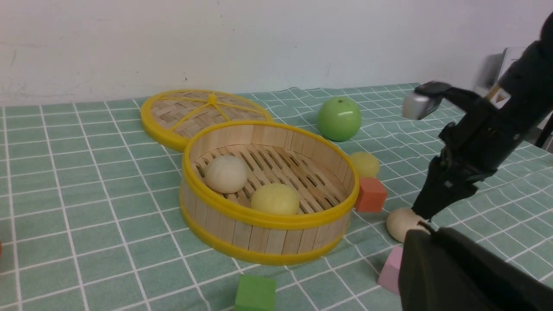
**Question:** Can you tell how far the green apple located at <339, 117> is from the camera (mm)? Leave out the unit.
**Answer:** 661

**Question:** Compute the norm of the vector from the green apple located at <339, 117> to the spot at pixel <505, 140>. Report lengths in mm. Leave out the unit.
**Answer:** 305

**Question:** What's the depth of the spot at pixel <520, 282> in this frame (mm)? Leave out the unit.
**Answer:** 85

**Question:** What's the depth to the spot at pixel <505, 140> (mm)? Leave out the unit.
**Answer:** 385

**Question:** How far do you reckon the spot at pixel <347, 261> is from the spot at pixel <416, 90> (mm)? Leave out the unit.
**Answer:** 202

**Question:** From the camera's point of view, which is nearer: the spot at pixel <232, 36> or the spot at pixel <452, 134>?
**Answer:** spot at pixel <452, 134>

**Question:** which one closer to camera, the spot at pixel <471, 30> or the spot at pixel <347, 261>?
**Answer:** spot at pixel <347, 261>

